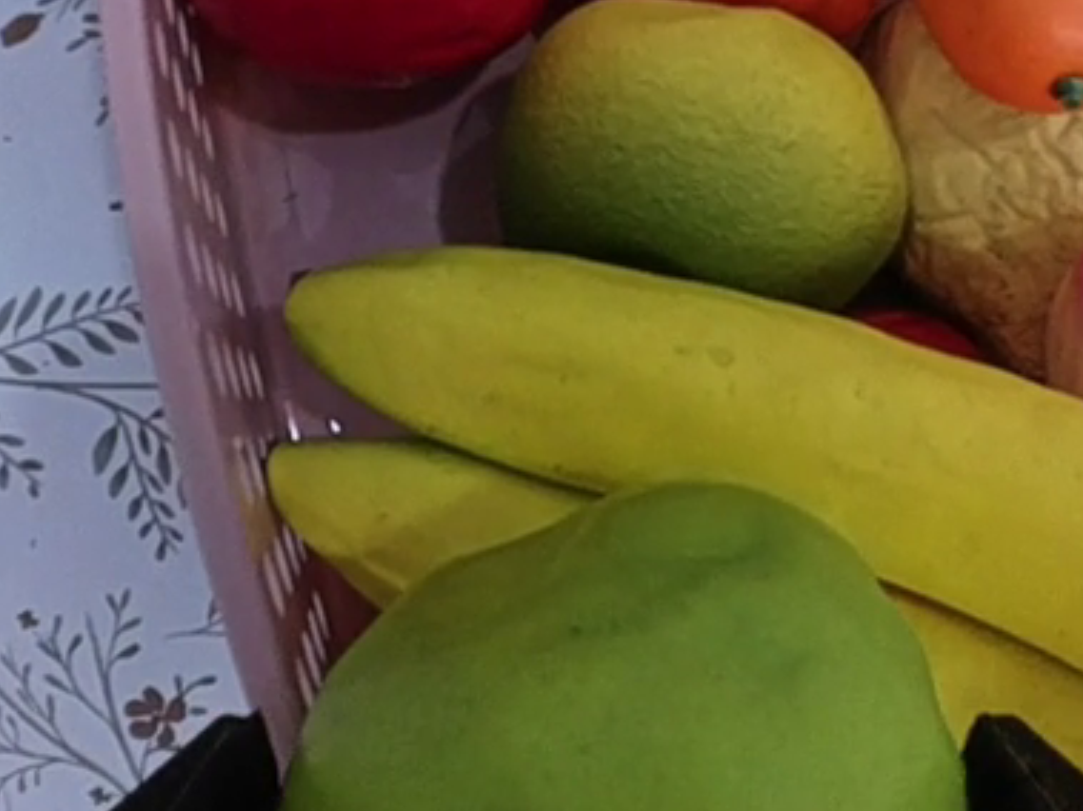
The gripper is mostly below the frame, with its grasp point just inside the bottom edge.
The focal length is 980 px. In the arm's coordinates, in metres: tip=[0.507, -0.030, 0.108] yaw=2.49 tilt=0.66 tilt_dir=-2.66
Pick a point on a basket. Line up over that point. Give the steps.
Basket: at (258, 181)
Going straight down, the gripper lands at: (616, 774)
Error right in the picture ≈ -0.043 m
Error up in the picture ≈ 0.086 m
Picture right, in the arm's axes = (cos(yaw), sin(yaw)) = (cos(2.49), sin(2.49)) = (-0.795, 0.606)
Picture up, in the arm's axes = (-sin(yaw), cos(yaw)) = (-0.606, -0.795)
Move = error right × picture right + error up × picture up = -0.043 × (-0.795, 0.606) + 0.086 × (-0.606, -0.795) = (-0.018, -0.094) m
Target = tip + move = (0.507, -0.030) + (-0.018, -0.094) = (0.489, -0.124) m
Distance to move = √((-0.018)² + (-0.094)²) = 0.096 m
Lined up to begin with (within 0.02 m)? 0.096 ≥ 0.02, so no
